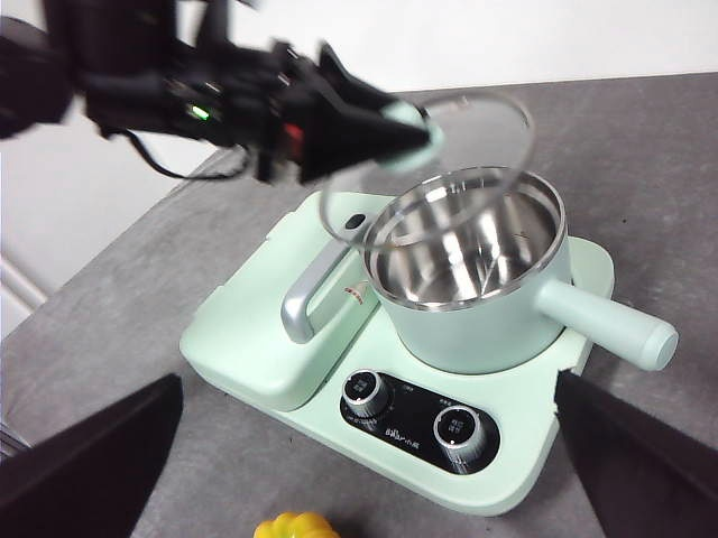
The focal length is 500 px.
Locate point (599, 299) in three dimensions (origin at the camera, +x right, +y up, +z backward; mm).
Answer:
(148, -21, -324)

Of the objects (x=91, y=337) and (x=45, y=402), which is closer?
(x=45, y=402)

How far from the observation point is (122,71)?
11.23 inches

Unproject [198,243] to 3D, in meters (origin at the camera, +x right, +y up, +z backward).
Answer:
(-0.267, 0.038, -0.798)

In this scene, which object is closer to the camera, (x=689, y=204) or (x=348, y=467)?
(x=348, y=467)

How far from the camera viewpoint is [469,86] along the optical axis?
83.9 centimetres

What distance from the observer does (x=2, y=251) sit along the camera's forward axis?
1300 mm

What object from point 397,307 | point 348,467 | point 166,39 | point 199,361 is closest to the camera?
point 166,39

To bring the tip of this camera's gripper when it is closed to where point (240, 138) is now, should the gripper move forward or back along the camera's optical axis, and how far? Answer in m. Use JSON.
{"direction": "forward", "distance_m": 0.191}

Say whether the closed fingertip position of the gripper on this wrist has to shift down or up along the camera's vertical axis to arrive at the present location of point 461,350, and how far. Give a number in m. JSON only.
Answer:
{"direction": "down", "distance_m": 0.031}

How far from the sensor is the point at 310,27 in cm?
92.1

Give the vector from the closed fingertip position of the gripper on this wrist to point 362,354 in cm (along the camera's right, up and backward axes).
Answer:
(-0.5, -4.8, -32.5)

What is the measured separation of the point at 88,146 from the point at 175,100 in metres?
1.258

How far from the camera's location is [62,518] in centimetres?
8.2

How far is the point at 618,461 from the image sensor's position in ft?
0.311

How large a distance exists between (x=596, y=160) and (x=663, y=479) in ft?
1.917

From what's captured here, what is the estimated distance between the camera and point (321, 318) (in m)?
0.441

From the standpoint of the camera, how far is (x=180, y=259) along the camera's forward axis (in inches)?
30.85

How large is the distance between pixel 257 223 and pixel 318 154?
1.564 ft

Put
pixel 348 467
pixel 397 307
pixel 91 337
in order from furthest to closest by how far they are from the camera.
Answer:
1. pixel 91 337
2. pixel 348 467
3. pixel 397 307

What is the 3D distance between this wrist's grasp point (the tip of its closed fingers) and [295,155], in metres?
0.225

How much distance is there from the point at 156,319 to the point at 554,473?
53.7 centimetres

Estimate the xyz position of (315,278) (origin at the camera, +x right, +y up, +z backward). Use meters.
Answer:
(-0.045, -0.009, -0.436)

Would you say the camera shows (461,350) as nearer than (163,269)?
Yes

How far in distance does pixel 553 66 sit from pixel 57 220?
1.276m

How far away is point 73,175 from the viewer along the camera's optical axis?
53.34 inches

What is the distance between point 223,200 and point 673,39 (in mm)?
695
